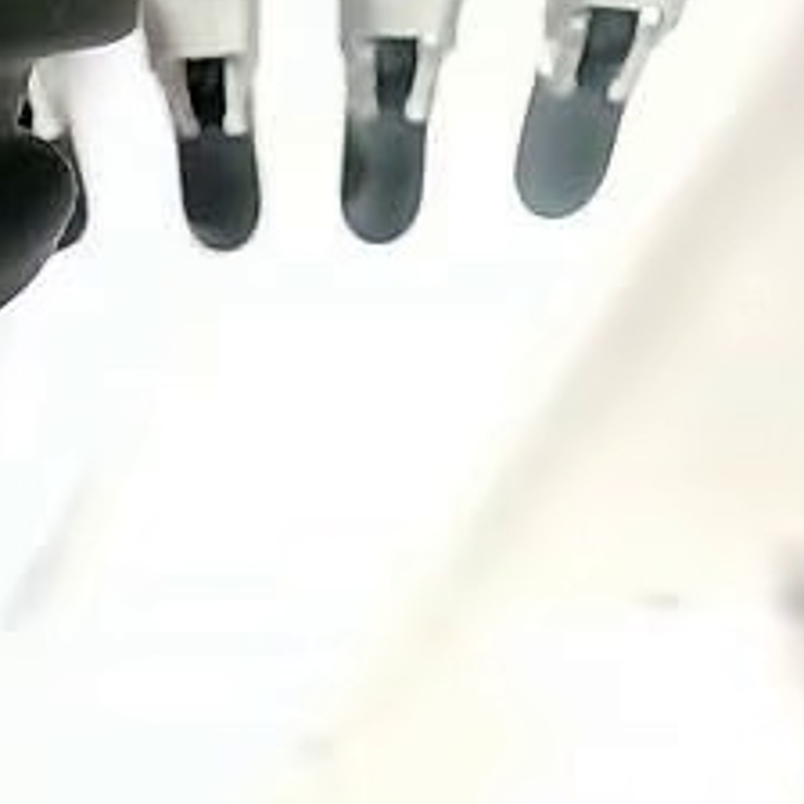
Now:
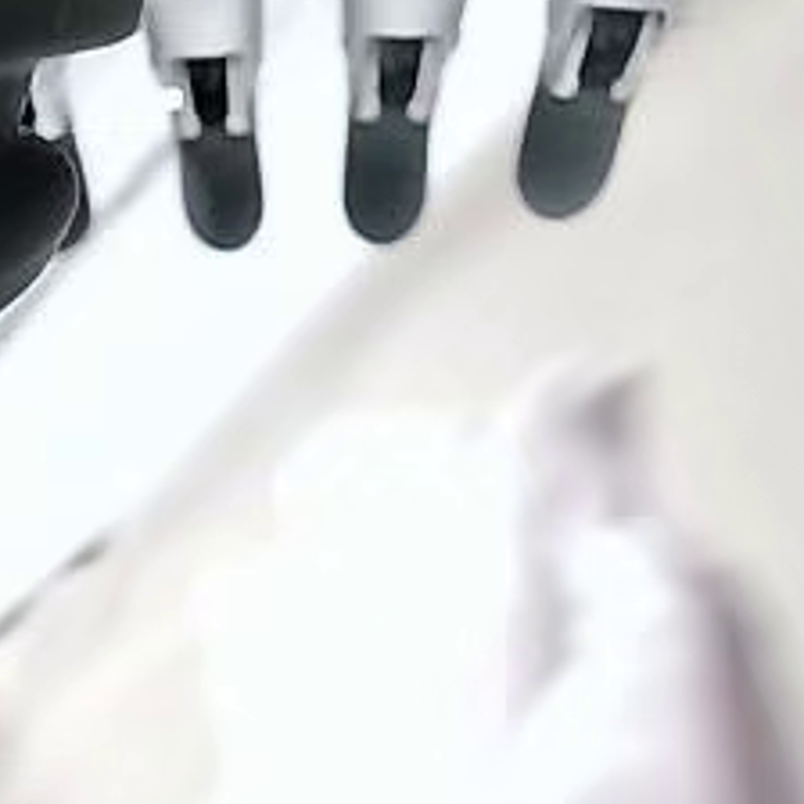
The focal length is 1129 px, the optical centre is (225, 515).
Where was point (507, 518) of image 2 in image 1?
[747, 698]
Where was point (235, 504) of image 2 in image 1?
[439, 686]
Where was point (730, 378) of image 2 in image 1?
out of view
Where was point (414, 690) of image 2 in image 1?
out of view
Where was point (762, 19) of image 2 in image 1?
out of view
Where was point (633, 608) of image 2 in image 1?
out of view
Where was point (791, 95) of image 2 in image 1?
out of view
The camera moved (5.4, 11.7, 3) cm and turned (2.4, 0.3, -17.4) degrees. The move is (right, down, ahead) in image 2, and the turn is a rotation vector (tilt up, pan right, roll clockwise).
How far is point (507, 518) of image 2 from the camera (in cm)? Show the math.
In image 1: (747, 698)
Lens distortion: small
With the camera's turn undone = (747, 698) rotated by (-2.4, -0.3, 17.4) degrees = (659, 894)
Disparity in y = 894 - 518 = 376 px
Pixels from centre = 894 - 515 = 379 px
Depth = (focal length * move down - pixels from centre * move ahead) / disparity = (1129 * 11.7 - 379 * 3) / 376 = (13209.3 - 1137) / 376 = 12072.3 / 376 = 32.1 cm
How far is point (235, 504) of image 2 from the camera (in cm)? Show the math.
In image 1: (439, 686)
Lens distortion: small
With the camera's turn undone = (439, 686) rotated by (-2.4, -0.3, 17.4) degrees = (366, 790)
Disparity in y = 790 - 504 = 286 px
Pixels from centre = 790 - 515 = 275 px
Depth = (focal length * move down - pixels from centre * move ahead) / disparity = (1129 * 11.7 - 275 * 3) / 286 = (13209.3 - 825) / 286 = 12384.3 / 286 = 43.3 cm
